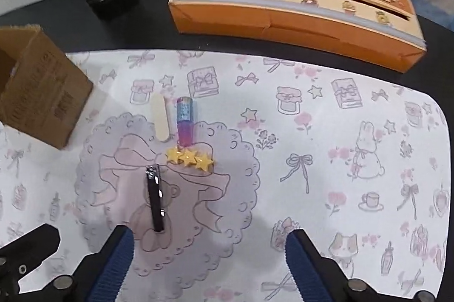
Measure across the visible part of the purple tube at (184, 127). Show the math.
Actual size ≈ 5.9 cm
Endpoints: (184, 96), (185, 146)
Size in the image = √((185 − 184)² + (146 − 96)²) = 50 px
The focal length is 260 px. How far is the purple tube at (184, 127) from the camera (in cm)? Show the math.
Depth = focal length × actual size ÷ size in the image = 260 × 5.9 ÷ 50 = 30.7 cm
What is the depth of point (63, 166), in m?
0.320
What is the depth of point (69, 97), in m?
0.293
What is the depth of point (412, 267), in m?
0.238
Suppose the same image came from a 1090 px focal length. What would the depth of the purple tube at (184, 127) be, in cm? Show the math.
Depth = focal length × actual size ÷ size in the image = 1090 × 5.9 ÷ 50 = 128.6 cm
